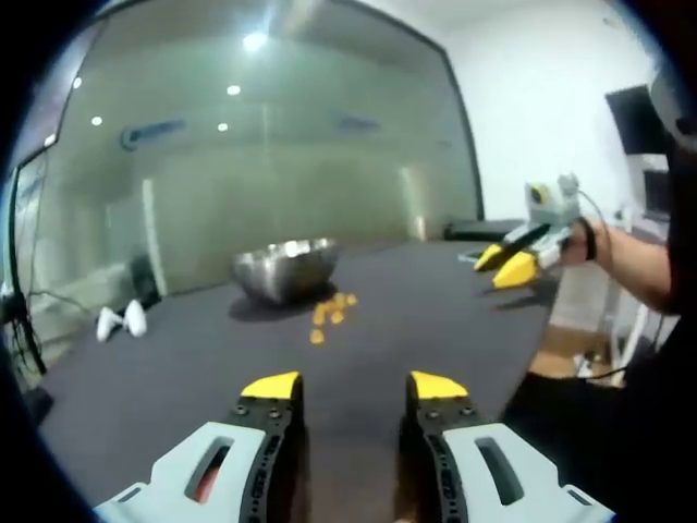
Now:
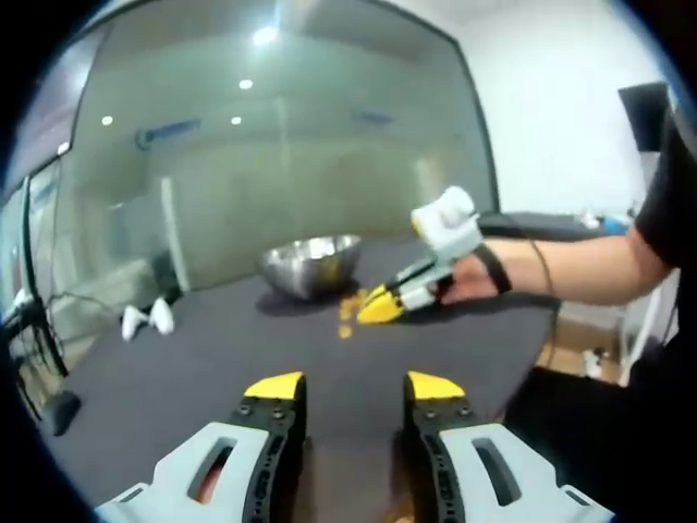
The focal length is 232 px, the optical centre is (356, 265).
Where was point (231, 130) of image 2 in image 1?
[216, 133]
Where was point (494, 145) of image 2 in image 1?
[480, 153]
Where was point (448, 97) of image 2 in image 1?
[434, 105]
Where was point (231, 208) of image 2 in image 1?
[212, 212]
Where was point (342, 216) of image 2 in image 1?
[324, 222]
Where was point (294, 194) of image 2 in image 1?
[276, 199]
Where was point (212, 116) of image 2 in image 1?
[198, 119]
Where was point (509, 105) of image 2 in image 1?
[495, 113]
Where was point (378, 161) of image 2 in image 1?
[362, 168]
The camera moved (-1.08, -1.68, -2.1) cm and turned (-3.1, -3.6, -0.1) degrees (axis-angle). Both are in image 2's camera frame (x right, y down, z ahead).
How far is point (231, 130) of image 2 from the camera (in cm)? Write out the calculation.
In image 1: (216, 133)
Lens distortion: too large to triangulate
Estimated depth: about 56.8 cm
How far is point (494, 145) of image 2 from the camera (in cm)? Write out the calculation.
In image 1: (480, 153)
Lens distortion: too large to triangulate
Estimated depth: about 124.2 cm
